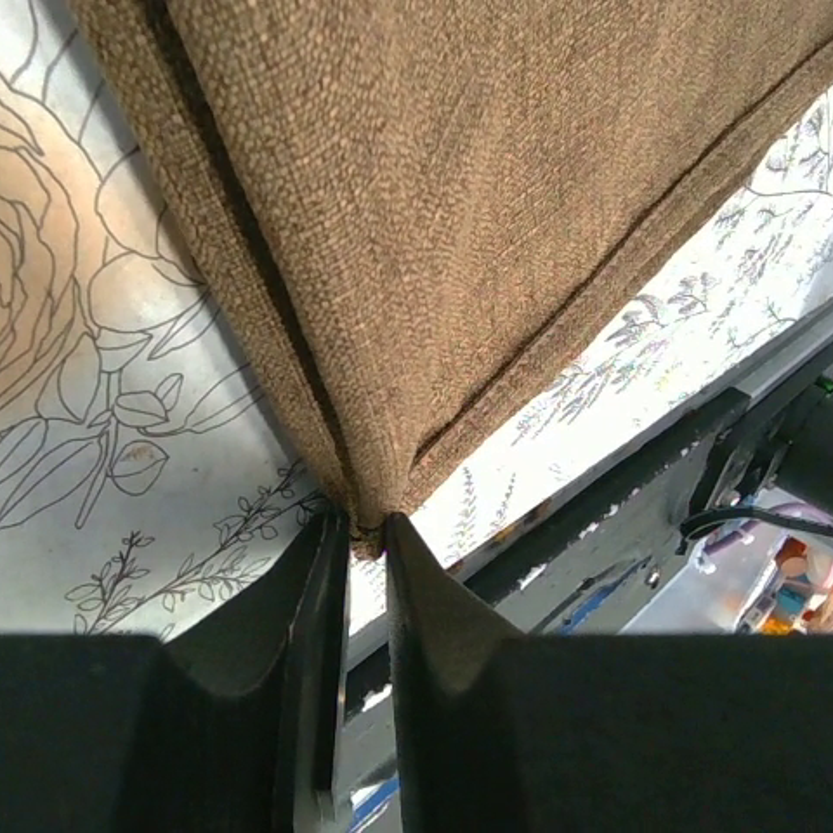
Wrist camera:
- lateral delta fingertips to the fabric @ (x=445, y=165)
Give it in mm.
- right 14 millimeters
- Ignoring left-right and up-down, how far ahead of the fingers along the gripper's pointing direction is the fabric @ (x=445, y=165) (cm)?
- ~2.3 centimeters
